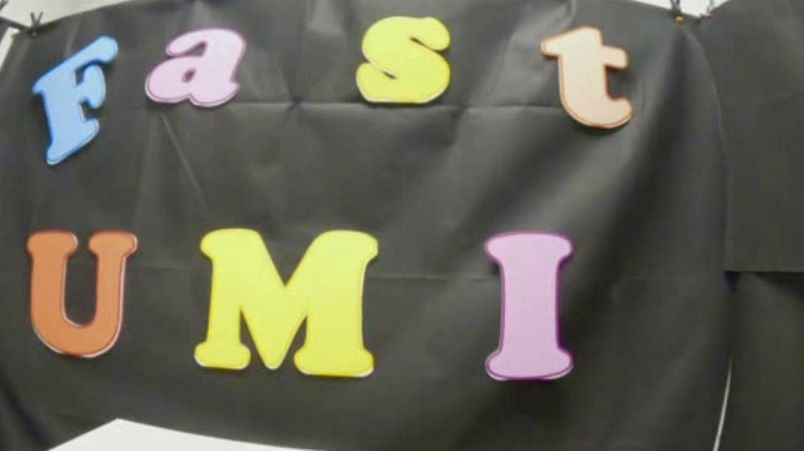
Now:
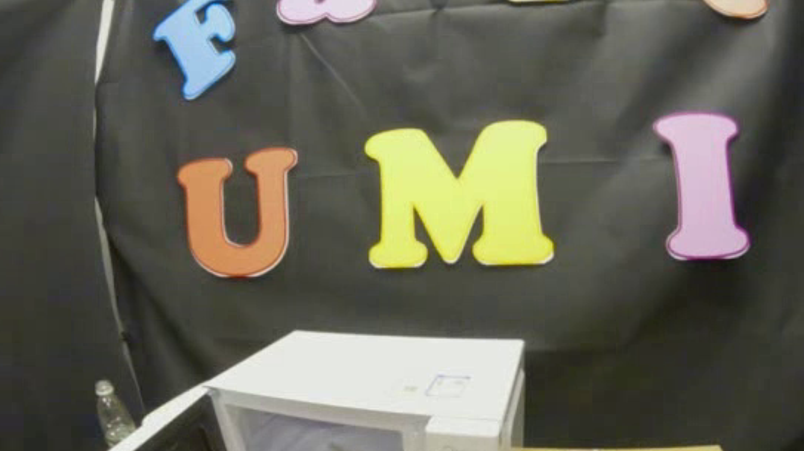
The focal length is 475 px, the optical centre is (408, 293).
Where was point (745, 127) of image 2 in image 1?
[581, 247]
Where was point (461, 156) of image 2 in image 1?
[291, 262]
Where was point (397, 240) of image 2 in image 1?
[222, 341]
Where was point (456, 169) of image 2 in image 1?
[285, 276]
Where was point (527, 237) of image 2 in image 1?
[348, 350]
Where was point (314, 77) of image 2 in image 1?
[165, 162]
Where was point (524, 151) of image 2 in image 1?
[354, 263]
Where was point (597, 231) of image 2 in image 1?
[418, 348]
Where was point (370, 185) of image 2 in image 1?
[202, 283]
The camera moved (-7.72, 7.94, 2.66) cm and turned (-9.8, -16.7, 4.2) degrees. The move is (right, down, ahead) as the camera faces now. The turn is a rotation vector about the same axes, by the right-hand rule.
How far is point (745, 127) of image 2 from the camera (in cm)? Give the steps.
In image 1: (581, 247)
Lens distortion: too large to triangulate
Depth ≈ 66.0 cm
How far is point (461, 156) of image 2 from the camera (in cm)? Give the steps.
In image 1: (291, 262)
Lens distortion: too large to triangulate
Depth ≈ 87.0 cm
